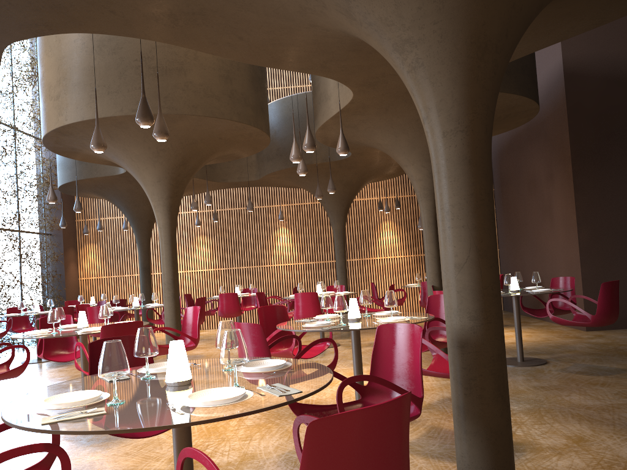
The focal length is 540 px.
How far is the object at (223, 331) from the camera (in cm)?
329.1
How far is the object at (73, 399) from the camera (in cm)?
263.4
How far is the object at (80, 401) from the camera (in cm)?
263.4
